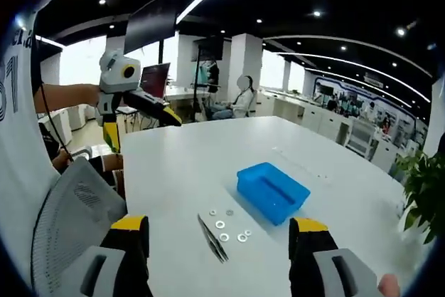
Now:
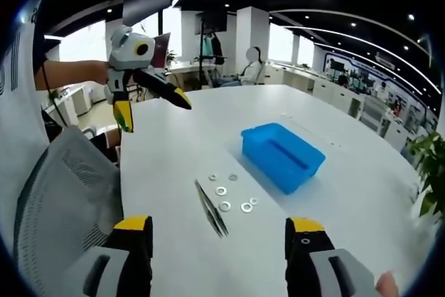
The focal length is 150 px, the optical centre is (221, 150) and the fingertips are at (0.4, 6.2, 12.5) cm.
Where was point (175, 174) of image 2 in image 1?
[179, 209]
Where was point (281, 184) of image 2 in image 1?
[270, 217]
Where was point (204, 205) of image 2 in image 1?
[206, 237]
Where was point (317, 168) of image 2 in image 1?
[302, 202]
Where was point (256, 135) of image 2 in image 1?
[249, 174]
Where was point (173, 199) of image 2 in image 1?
[179, 231]
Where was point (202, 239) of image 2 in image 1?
[205, 265]
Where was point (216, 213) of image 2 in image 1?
[217, 243]
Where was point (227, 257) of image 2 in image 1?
[228, 278]
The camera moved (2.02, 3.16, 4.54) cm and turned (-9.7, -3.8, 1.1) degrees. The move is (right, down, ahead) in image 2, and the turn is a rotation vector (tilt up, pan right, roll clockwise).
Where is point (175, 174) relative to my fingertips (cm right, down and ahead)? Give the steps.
Match in image 1: (179, 209)
Lens distortion: too large to triangulate
Depth by eye ≈ 29.1 cm
Right of the camera ≈ -9.1 cm
Down from the camera ≈ 4.9 cm
Offset = (right, down, depth) − fingertips = (-9.1, 4.9, 29.1) − (0.4, 6.2, 12.5) = (-9.5, -1.3, 16.6) cm
Is that point where the fingertips would close? no
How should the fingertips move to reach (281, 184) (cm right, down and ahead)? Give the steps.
Match in image 1: (270, 217)
Lens distortion: too large to triangulate
Depth by eye ≈ 26.4 cm
Right of the camera ≈ 11.4 cm
Down from the camera ≈ 6.5 cm
Offset = (right, down, depth) − fingertips = (11.4, 6.5, 26.4) − (0.4, 6.2, 12.5) = (11.0, 0.3, 13.9) cm
Is that point where the fingertips would close? no
